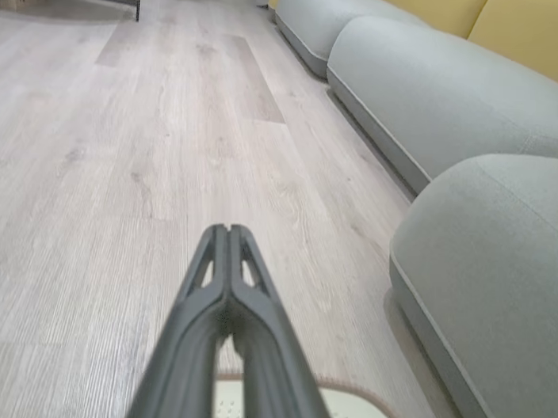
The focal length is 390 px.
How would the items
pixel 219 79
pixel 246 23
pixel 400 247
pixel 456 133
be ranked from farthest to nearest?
pixel 246 23, pixel 219 79, pixel 456 133, pixel 400 247

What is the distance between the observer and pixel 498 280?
524mm

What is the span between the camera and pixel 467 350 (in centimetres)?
55.1

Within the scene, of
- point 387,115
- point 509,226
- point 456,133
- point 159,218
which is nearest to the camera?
point 509,226

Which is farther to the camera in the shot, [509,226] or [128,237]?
[128,237]

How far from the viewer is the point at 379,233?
98.1 cm

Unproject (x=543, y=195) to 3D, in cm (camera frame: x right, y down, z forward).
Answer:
(34.5, -1.9, 53.9)

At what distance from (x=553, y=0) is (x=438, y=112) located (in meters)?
0.846

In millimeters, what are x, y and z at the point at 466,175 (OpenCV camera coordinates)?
(283, -53, 619)

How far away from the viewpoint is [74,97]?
1156mm

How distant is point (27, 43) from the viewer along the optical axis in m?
1.430

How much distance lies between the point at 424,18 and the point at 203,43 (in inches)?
46.06

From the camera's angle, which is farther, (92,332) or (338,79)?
(338,79)

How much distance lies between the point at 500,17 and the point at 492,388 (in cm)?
164.7

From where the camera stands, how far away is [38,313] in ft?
1.879

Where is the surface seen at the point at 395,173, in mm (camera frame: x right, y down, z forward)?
(363, -114, 1271)

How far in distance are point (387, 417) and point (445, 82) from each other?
0.902 metres

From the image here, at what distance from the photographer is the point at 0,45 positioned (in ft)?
4.437

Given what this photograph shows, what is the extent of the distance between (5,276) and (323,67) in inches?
64.50

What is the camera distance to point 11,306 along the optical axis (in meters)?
0.568

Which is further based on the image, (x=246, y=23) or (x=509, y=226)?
(x=246, y=23)

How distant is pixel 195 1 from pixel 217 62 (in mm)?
1419

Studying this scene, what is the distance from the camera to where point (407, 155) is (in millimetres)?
1143
